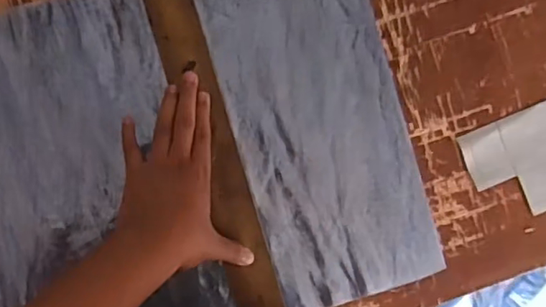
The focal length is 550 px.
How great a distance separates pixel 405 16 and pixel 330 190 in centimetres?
19.7

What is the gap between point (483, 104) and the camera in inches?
23.56

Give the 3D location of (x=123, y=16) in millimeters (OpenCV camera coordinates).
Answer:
(-149, -136, 533)

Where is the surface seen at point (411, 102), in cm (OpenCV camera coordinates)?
(14.2, -5.3, 58.6)

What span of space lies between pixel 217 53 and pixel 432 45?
0.225 m

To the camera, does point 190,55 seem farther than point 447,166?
No

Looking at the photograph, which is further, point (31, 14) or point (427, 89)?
point (427, 89)

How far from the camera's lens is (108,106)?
20.85 inches

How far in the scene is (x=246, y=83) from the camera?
551 millimetres

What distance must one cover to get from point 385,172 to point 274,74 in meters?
0.151

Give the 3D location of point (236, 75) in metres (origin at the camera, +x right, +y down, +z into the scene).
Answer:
(-0.038, -0.079, 0.549)

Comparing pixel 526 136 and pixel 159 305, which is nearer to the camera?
pixel 159 305

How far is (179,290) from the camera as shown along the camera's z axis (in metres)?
0.539

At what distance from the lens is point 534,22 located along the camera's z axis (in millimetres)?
605

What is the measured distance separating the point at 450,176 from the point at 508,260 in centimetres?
10.8

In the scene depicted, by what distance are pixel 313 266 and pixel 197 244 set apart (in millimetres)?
155

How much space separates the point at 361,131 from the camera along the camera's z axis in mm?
566

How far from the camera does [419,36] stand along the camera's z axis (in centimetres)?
58.9

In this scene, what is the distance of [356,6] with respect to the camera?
0.566m

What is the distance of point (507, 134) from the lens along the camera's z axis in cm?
59.7

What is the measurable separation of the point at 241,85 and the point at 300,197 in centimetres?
12.8
